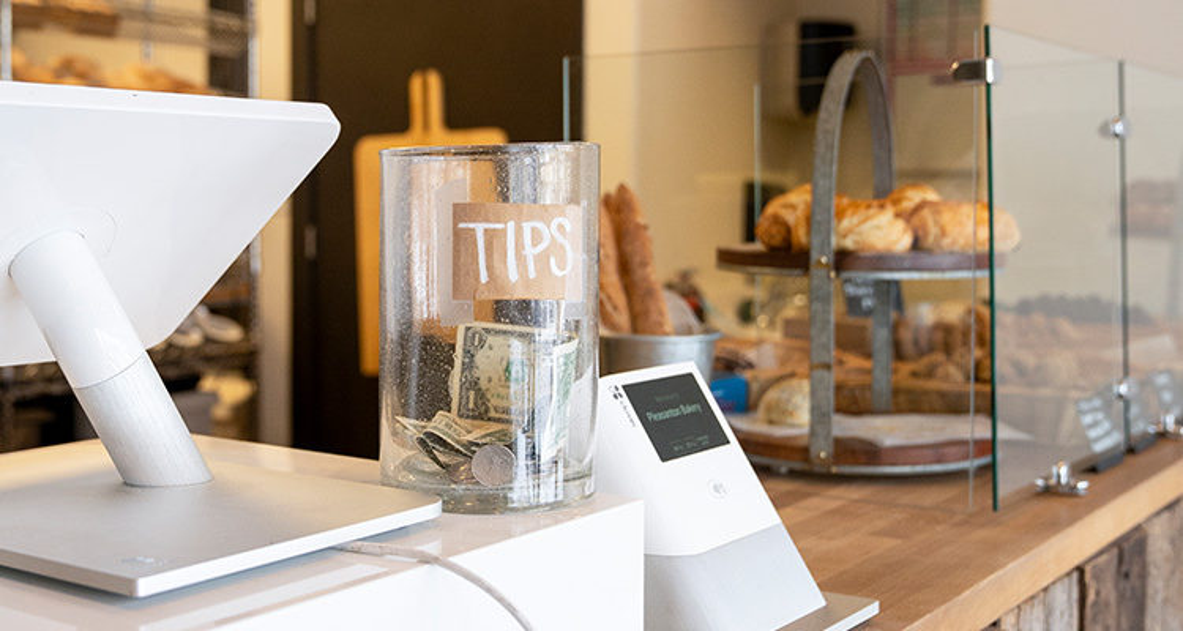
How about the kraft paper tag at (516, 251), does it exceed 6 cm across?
Yep.
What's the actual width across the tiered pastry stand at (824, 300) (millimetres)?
315 mm.
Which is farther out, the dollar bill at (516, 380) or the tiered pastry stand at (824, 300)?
The tiered pastry stand.
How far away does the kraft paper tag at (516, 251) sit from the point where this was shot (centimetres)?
151.6 cm.
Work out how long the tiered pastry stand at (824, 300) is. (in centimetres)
48.2 cm.
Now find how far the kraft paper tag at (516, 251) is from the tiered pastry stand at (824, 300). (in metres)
0.803 m.
